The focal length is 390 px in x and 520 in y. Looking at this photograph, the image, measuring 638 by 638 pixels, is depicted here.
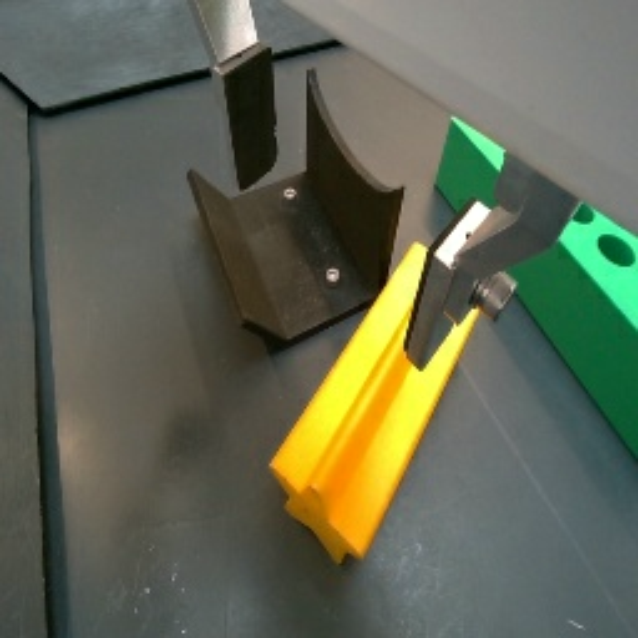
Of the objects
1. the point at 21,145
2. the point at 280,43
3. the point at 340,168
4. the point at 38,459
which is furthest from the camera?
the point at 280,43

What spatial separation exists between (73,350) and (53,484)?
69 mm

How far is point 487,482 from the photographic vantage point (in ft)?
0.721

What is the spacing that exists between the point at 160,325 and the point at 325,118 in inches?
6.35

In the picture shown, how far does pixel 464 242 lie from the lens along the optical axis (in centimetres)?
10.1

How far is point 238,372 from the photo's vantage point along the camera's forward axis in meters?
0.250

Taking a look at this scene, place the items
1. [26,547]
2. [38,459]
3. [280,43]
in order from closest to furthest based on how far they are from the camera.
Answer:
[26,547] → [38,459] → [280,43]

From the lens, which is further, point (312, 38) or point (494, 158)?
point (312, 38)

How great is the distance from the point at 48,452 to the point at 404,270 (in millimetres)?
228

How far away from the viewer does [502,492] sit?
21.7cm

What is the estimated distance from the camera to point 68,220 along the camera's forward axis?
12.33 inches

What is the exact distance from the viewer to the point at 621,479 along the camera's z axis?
0.222 m

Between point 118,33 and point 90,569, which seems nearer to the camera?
point 90,569

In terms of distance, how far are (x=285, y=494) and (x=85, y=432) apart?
0.399 ft

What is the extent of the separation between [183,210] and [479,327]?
0.241 metres

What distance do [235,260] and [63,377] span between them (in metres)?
0.122

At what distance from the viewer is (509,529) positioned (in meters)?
0.207

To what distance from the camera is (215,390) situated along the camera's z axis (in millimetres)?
244

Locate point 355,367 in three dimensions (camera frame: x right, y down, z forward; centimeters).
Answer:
(2.4, 2.0, 21.3)

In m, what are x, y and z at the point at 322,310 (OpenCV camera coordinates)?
(0.007, -0.004, 0.267)

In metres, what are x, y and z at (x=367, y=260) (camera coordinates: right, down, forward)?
(0.039, -0.031, 0.274)

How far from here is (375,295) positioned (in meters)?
0.275
